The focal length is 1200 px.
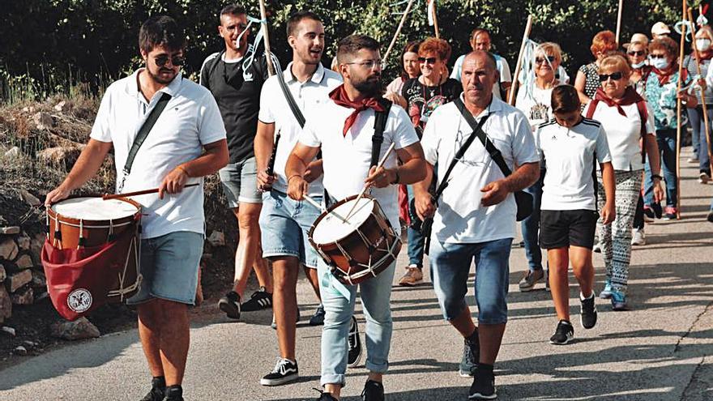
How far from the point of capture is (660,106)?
1286cm

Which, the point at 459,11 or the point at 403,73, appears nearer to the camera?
the point at 403,73

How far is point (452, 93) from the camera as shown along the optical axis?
9.65 metres

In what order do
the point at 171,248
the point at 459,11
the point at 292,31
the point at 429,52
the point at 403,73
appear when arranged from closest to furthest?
the point at 171,248 < the point at 292,31 < the point at 429,52 < the point at 403,73 < the point at 459,11

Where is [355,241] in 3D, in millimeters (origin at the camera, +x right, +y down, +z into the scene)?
(-6, 200, 5938)

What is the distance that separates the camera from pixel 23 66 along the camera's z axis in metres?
13.1

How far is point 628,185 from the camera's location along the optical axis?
9414mm

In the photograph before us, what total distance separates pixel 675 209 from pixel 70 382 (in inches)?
311

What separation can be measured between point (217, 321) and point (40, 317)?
4.17ft

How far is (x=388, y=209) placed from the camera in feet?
21.2

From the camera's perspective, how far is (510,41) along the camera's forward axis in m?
16.1

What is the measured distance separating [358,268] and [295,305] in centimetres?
132

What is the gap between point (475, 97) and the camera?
6820 mm

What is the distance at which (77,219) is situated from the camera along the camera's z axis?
5.91 meters

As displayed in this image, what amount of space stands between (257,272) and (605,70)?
10.1 feet

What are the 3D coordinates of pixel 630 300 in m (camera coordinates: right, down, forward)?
(2.16, 0.78, 9.45)

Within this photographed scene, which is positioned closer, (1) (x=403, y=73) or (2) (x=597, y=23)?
(1) (x=403, y=73)

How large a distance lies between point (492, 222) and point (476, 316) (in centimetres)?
226

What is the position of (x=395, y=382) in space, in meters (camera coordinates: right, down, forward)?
(0.23, 1.09, 7.15)

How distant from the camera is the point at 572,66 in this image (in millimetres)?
17062

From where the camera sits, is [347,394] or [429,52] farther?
[429,52]

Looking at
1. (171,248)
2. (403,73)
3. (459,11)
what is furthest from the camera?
(459,11)

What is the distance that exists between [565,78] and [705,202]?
356 cm
